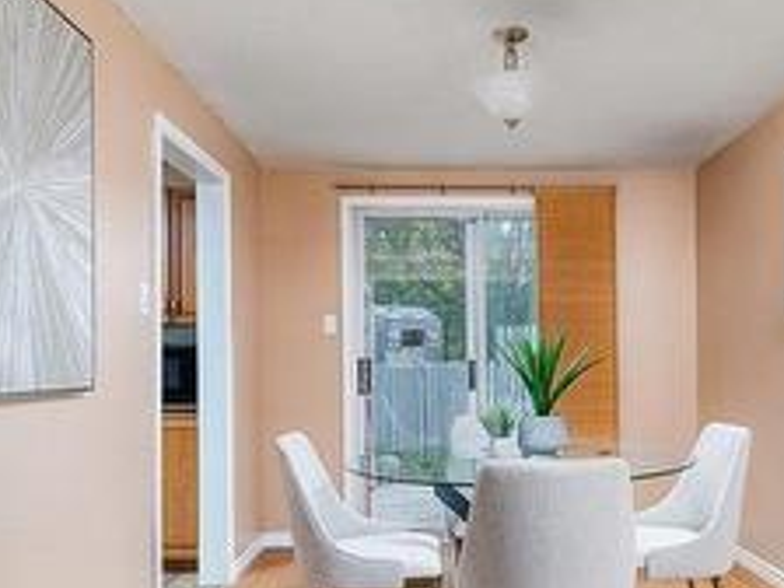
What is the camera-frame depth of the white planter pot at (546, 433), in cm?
304.1
